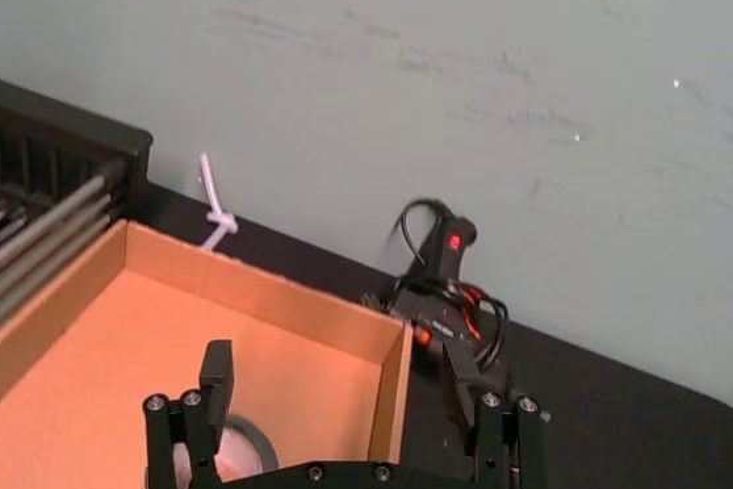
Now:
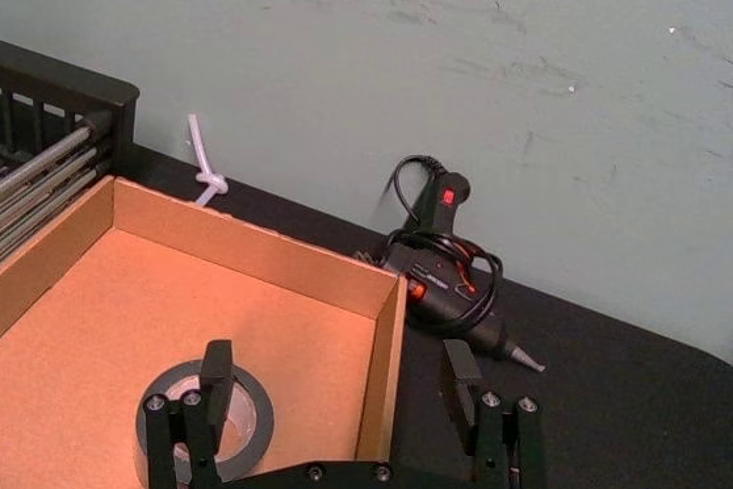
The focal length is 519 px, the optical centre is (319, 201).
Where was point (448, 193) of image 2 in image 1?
[455, 238]
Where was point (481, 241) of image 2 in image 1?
[486, 286]
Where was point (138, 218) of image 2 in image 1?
[150, 261]
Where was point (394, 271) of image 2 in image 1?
[400, 318]
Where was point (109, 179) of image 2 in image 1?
[122, 224]
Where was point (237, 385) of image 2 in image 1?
[240, 434]
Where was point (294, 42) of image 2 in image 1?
[305, 88]
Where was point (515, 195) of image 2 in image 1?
[521, 238]
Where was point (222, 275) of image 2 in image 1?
[231, 318]
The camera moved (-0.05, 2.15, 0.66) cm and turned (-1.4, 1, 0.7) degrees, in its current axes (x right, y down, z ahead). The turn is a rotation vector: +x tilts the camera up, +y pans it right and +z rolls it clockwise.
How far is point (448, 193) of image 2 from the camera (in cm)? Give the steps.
Same point in image 1: (455, 238)
Lens distortion: small
Corrected for the turn = (455, 238) rotated by (1.4, -1, -0.7) degrees = (446, 224)
Disparity in y = 224 - 193 = 31 px
Pixels from centre = 224 - 201 = 23 px
Depth = (focal length * move down - pixels from centre * move ahead) / disparity = (519 * 2.15 - 23 * 0.66) / 31 = (1115.85 - 15.18) / 31 = 1100.67 / 31 = 35.5 cm
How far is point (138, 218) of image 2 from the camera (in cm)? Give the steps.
Same point in image 1: (150, 261)
Lens distortion: small
Corrected for the turn = (150, 261) rotated by (1.4, -1, -0.7) degrees = (141, 251)
Disparity in y = 251 - 218 = 33 px
Pixels from centre = 251 - 201 = 50 px
Depth = (focal length * move down - pixels from centre * move ahead) / disparity = (519 * 2.15 - 50 * 0.66) / 33 = (1115.85 - 33) / 33 = 1082.85 / 33 = 32.8 cm
